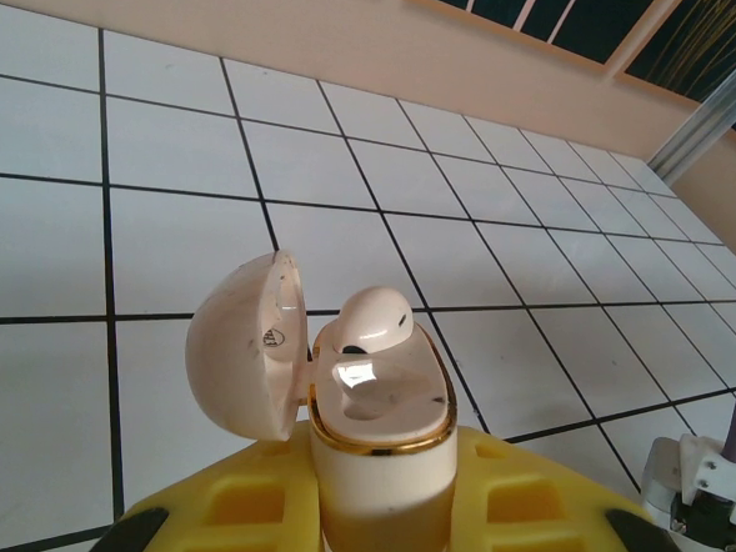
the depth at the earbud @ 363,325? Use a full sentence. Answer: The distance from the camera to the earbud @ 363,325 is 8.7 centimeters.
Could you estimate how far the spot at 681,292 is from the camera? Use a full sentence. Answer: From where the picture was taken, the spot at 681,292 is about 54.1 centimeters away.
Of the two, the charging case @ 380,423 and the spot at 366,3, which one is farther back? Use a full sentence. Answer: Of the charging case @ 380,423 and the spot at 366,3, the one sitting further away is the spot at 366,3.
